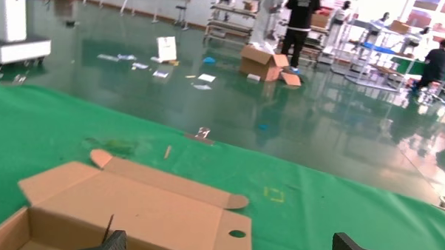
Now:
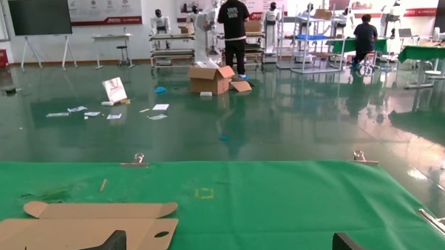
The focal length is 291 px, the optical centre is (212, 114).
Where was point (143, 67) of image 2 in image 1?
[196, 33]
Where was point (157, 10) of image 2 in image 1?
out of view
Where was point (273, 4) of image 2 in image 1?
[347, 2]
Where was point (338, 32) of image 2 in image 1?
[407, 51]
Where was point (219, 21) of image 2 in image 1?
[287, 6]
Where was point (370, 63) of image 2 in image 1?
[433, 93]
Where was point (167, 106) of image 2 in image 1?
[213, 78]
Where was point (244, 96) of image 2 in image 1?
[290, 90]
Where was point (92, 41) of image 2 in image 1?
out of view
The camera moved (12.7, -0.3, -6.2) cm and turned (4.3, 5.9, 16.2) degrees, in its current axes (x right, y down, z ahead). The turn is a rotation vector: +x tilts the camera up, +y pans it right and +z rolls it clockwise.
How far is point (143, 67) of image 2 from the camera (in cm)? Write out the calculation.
Same point in image 1: (196, 33)
Lens distortion: small
Without the rotation = (196, 33) rotated by (-4.3, -5.9, -16.2) degrees = (148, 67)
Parallax in x = 148 - 143 = 5 px, too small to triangulate
Depth ~ 717.7 cm
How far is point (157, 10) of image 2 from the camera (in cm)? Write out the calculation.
Same point in image 1: out of view, so can't triangulate
Depth ~ 713.9 cm
